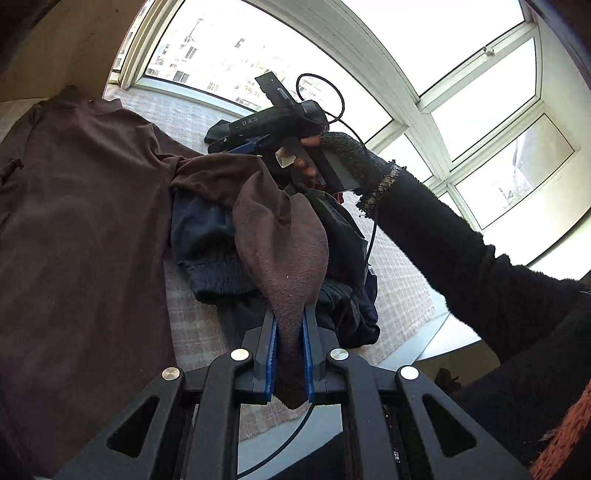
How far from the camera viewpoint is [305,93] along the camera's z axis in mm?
662

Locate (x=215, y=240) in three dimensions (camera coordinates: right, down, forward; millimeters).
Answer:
(-95, -10, 271)

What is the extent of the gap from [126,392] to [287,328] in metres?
0.195

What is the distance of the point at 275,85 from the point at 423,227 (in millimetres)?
317

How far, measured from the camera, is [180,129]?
1.325 ft

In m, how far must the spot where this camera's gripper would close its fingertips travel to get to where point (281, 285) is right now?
0.015

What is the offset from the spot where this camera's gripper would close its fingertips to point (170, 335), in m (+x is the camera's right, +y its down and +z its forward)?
(-0.133, 0.061, 0.082)

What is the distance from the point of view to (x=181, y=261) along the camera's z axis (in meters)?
0.255

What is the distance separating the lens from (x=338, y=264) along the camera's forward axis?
337mm

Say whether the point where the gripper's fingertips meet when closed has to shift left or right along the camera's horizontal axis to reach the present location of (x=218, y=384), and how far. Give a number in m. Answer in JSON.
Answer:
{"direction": "left", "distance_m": 0.024}

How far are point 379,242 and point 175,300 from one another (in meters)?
0.686

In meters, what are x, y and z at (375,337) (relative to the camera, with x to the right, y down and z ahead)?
(0.166, 0.178, 0.410)

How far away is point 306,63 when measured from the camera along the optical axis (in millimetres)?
541

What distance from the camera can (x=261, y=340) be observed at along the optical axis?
3.67 inches

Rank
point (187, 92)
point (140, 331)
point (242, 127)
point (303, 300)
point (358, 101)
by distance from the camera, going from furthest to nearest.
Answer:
point (358, 101), point (187, 92), point (242, 127), point (140, 331), point (303, 300)

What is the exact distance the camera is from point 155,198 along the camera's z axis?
0.880 ft

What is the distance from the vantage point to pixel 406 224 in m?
0.305

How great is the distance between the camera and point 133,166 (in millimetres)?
262

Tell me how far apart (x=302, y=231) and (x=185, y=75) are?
0.667 m

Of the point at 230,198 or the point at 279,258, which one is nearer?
the point at 279,258

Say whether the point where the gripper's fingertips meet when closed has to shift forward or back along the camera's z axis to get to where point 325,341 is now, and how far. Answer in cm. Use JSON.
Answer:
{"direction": "back", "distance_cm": 3.6}

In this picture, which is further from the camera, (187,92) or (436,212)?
(187,92)

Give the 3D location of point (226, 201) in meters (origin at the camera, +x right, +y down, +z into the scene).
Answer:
(-0.087, -0.063, 0.288)

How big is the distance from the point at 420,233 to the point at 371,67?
618 millimetres

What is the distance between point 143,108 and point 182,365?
0.520m

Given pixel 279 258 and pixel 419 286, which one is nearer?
pixel 279 258

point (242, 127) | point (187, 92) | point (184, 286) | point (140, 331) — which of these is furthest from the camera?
point (187, 92)
